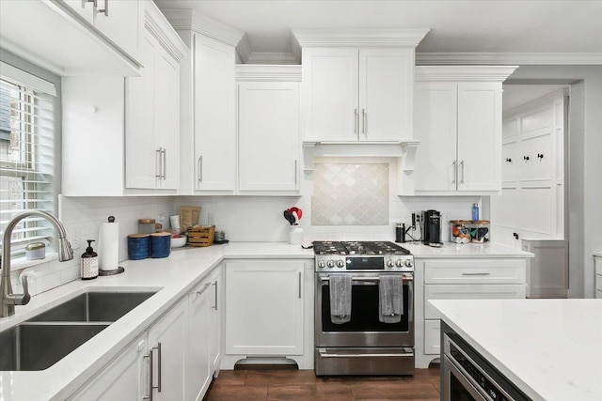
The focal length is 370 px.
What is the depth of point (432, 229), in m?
3.332
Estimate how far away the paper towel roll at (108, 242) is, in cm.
209.4
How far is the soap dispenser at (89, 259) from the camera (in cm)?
198.2
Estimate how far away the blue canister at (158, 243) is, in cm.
262.9
